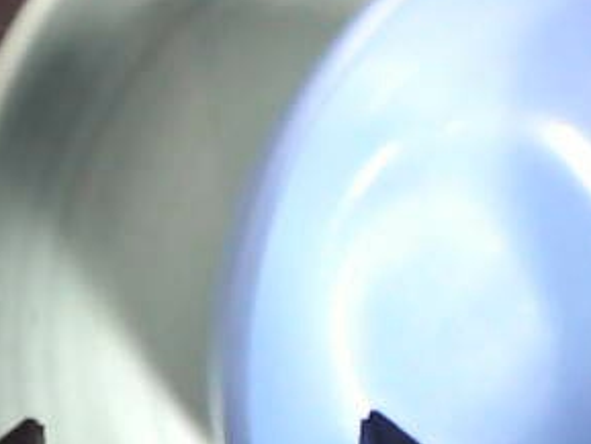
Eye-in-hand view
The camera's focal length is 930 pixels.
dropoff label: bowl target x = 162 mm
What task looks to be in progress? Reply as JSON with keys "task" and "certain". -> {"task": "picking up or placing a blue bowl at a larger round greyish dish", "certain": false}
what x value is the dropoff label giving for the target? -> The label gives x = 162 mm.
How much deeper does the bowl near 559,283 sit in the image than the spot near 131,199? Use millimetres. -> 26 millimeters
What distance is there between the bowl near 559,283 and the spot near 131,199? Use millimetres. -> 87 millimeters
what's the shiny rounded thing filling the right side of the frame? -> It looks like a glossy bowl, seen from very close up.
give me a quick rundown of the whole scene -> Blurry close-up of a glossy light blue bowl on the right, over or inside a larger round grey-green dish. A dark shadow falls across the dish, and two dark gripper tips poke in at the bottom edge.
